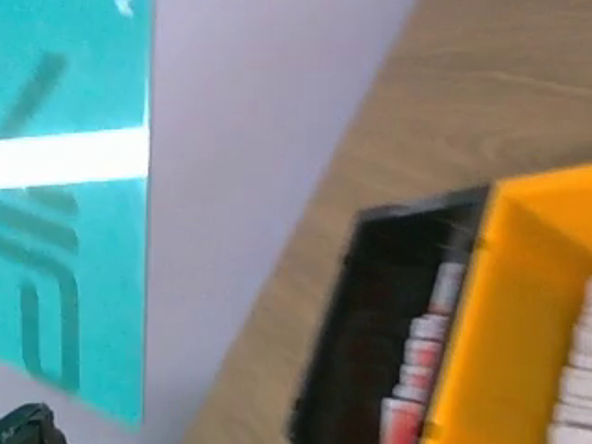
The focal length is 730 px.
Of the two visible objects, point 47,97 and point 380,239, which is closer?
point 47,97

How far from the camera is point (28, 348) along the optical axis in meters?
0.12

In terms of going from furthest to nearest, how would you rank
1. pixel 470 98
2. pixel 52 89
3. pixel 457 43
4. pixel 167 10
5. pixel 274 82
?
pixel 274 82
pixel 167 10
pixel 457 43
pixel 470 98
pixel 52 89

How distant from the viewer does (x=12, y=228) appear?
113 millimetres

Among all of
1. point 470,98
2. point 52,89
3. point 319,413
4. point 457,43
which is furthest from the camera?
point 457,43

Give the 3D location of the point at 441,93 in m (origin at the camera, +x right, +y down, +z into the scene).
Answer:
(0.121, -0.107, 0.592)

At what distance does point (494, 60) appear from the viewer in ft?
1.79

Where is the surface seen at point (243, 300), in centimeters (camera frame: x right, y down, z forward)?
(-5.3, 8.0, 75.5)

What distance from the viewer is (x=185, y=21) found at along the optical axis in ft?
2.24

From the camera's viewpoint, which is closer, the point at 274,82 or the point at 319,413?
the point at 319,413

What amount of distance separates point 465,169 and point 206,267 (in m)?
0.32

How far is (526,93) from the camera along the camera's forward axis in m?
0.49

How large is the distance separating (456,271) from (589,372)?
13.0 centimetres

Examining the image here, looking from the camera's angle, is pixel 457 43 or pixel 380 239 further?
pixel 457 43

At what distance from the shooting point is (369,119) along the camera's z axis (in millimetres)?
680

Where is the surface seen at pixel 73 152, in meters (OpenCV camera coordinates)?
(-0.031, -0.010, 0.102)

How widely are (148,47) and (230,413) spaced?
59.5 cm

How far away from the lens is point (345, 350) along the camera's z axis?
430 millimetres

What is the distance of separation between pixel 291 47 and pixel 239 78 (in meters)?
0.06

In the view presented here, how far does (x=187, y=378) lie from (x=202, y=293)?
0.09 metres

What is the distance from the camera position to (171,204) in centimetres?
71.2

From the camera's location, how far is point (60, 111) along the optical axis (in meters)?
0.10

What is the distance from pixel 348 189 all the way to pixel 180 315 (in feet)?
0.72
